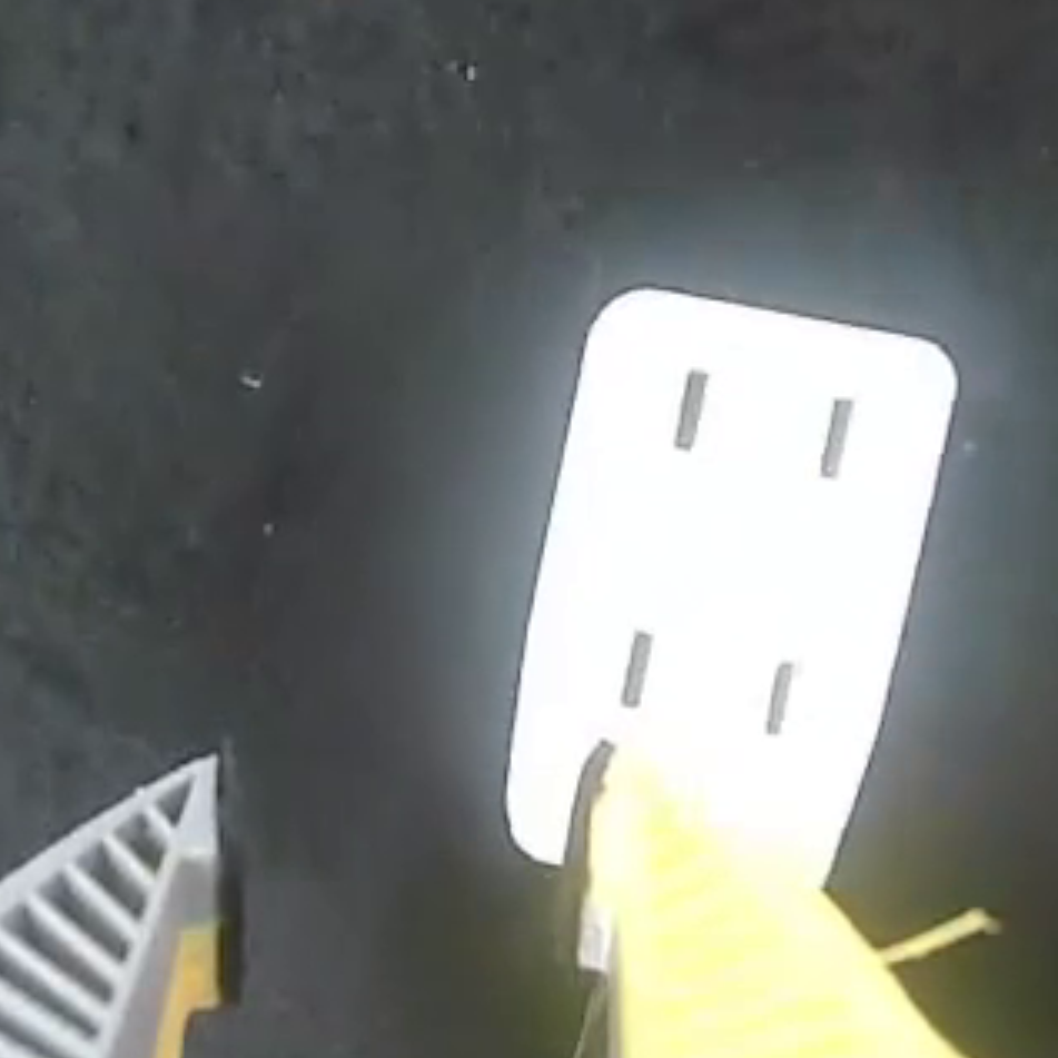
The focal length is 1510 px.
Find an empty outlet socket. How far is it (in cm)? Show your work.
Position in the image: (732, 599)
Opposite edges: (539, 560), (902, 637)
Size in pixels = √((902 - 539)² + (637 - 560)²) = 371 px
Physical size ≈ 3.4 cm
Depth = focal length · physical size / size in pixels = 1510 · 3.4 / 371 = 13.8 cm
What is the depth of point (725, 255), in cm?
14.4
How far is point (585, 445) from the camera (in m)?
0.143
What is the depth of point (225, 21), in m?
0.144
